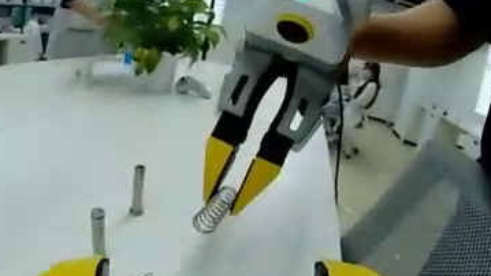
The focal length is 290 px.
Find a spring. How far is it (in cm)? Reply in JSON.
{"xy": [214, 213], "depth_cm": 19.6}
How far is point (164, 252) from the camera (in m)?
0.253
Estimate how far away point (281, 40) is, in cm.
19.0
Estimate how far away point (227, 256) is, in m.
0.262
